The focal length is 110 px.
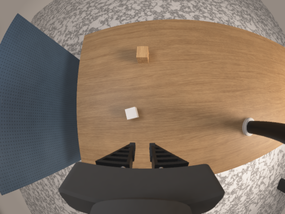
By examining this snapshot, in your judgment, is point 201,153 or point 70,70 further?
point 70,70

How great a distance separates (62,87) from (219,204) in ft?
7.503

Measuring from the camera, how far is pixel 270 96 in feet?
1.243

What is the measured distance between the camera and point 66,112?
67.4 cm

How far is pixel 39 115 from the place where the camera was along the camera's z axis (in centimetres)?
43.8

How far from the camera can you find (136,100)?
1.549 ft

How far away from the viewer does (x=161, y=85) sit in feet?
1.527

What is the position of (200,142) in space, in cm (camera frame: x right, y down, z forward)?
(24.3, 14.8, 42.3)

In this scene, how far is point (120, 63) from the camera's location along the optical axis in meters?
0.498

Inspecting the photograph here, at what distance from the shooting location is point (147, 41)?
49.3cm

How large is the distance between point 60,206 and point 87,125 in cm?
247.8

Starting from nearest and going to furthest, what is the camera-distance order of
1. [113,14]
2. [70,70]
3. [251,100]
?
[251,100] → [70,70] → [113,14]

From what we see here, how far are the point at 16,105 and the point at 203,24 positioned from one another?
104.4cm

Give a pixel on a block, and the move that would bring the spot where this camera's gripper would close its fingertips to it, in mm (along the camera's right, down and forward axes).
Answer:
[132, 113], offset (-39, -29, 277)

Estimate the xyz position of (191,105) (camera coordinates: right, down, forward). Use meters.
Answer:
(0.200, -0.005, 0.443)

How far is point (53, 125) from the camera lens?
1.773 feet

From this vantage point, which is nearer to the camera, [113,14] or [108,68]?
[108,68]

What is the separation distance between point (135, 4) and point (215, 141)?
7.183 feet
